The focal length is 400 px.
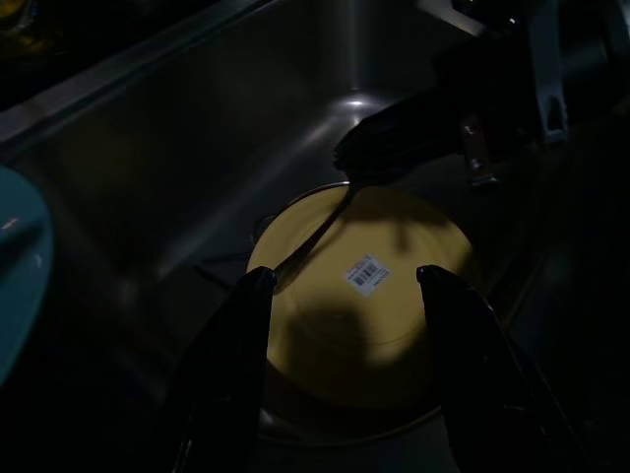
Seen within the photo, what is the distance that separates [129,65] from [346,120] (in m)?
0.303

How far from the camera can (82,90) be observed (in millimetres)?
348

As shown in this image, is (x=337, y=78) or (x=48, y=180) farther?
(x=337, y=78)

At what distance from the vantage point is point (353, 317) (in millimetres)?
329

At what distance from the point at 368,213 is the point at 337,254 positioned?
0.055 meters

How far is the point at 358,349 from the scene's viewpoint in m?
0.314

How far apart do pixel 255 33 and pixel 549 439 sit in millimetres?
474

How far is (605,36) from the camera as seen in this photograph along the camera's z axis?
16.3 cm

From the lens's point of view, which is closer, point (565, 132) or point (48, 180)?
point (565, 132)

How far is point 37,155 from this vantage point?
31.9 centimetres

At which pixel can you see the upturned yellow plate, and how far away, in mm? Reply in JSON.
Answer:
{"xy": [366, 295], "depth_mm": 339}

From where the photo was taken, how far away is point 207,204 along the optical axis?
48.0cm

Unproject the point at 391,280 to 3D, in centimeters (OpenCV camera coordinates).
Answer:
(6.3, 4.2, 34.5)

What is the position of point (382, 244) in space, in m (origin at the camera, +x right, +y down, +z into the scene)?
(0.059, 0.013, 0.367)

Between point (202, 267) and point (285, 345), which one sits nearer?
point (285, 345)

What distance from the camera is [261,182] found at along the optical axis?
52.7 cm

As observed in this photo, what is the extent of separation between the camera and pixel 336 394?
0.296m

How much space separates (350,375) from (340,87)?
0.420 meters
